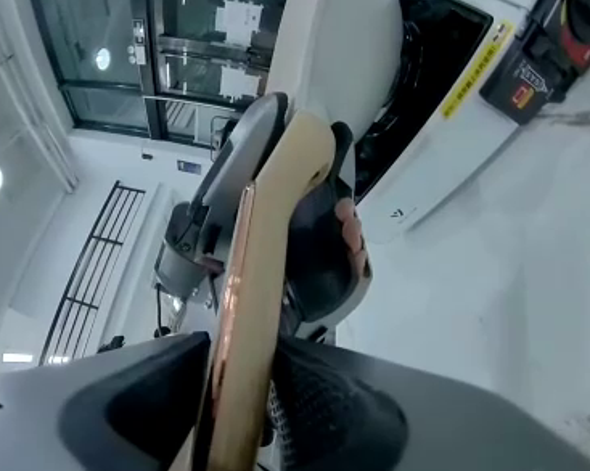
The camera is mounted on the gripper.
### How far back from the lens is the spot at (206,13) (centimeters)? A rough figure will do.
202 centimeters

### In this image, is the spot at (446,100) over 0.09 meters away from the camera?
yes

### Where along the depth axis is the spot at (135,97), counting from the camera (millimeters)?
2938 millimeters

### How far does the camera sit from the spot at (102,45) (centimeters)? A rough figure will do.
210 centimeters

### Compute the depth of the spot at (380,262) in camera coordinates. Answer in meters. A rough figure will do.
0.34 meters

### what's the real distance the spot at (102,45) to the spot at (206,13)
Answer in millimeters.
1682 millimeters

